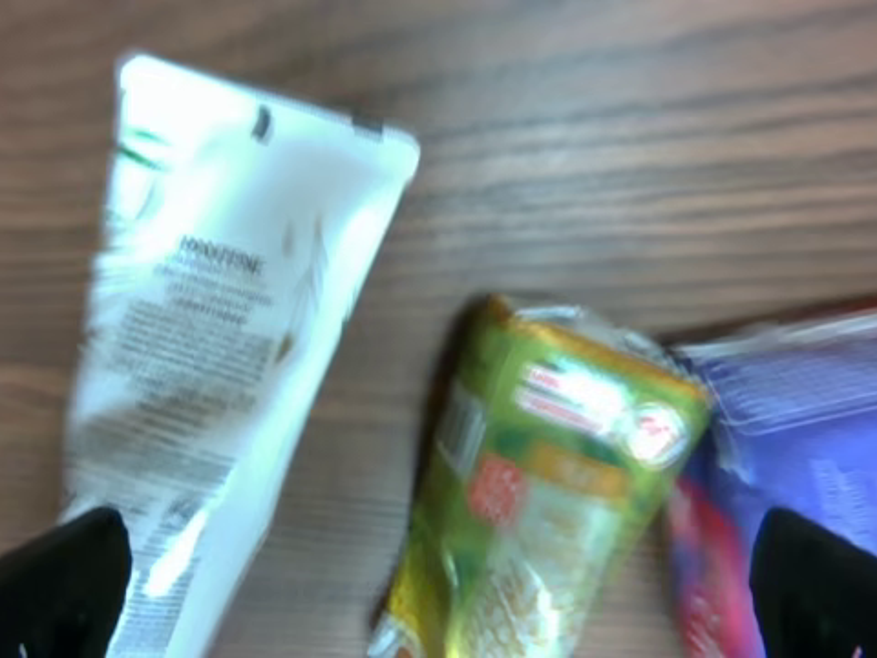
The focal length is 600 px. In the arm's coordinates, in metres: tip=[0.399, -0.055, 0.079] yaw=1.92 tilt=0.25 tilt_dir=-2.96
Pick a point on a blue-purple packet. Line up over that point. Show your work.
Blue-purple packet: at (859, 439)
Spot straight below the gripper: (415, 384)
Error right in the image ≈ 0.097 m
Error up in the image ≈ 0.003 m
Image right, in the arm's axes = (cos(yaw), sin(yaw)) = (cos(1.92), sin(1.92)) = (-0.342, 0.940)
Image up, in the arm's axes = (-sin(yaw), cos(yaw)) = (-0.940, -0.342)
Move = error right × image right + error up × image up = 0.097 × (-0.342, 0.940) + 0.003 × (-0.940, -0.342) = (-0.036, 0.090) m
New position = tip + move = (0.399, -0.055) + (-0.036, 0.090) = (0.363, 0.035) m
Distance to move = √((-0.036)² + 0.090²) = 0.097 m
Lined up before the move (within 0.02 m)? 0.097 ≥ 0.02, so no
